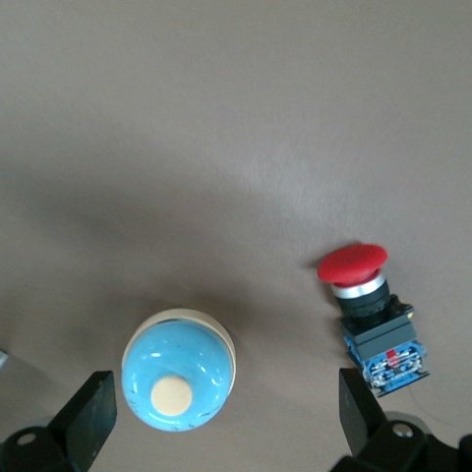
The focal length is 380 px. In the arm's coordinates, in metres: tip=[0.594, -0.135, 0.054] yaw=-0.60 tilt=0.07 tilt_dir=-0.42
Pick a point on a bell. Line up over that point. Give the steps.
Bell: at (178, 370)
Spot straight below the gripper: (226, 337)
Gap right in the picture ≈ -0.024 m
Gap up in the picture ≈ -0.008 m
Picture right, in the arm's axes = (cos(yaw), sin(yaw)) = (cos(-0.60), sin(-0.60)) = (0.825, -0.565)
Picture up, in the arm's axes = (-sin(yaw), cos(yaw)) = (0.565, 0.825)
Move = gap right × picture right + gap up × picture up = -0.024 × (0.825, -0.565) + (-0.008) × (0.565, 0.825) = (-0.024, 0.007) m
New position = tip + move = (0.594, -0.135) + (-0.024, 0.007) = (0.570, -0.128) m
Distance to move = √((-0.024)² + 0.007²) = 0.025 m
Lined up to begin with (within 0.02 m)? 0.025 ≥ 0.02, so no
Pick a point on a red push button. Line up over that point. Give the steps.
Red push button: at (368, 315)
Spot straight below the gripper: (226, 337)
Gap right in the picture ≈ 0.073 m
Gap up in the picture ≈ 0.015 m
Picture right, in the arm's axes = (cos(yaw), sin(yaw)) = (cos(-0.60), sin(-0.60)) = (0.825, -0.565)
Picture up, in the arm's axes = (-sin(yaw), cos(yaw)) = (0.565, 0.825)
Move = gap right × picture right + gap up × picture up = 0.073 × (0.825, -0.565) + 0.015 × (0.565, 0.825) = (0.069, -0.029) m
New position = tip + move = (0.594, -0.135) + (0.069, -0.029) = (0.663, -0.164) m
Distance to move = √(0.069² + (-0.029)²) = 0.075 m
Lined up to begin with (within 0.02 m)? 0.075 ≥ 0.02, so no
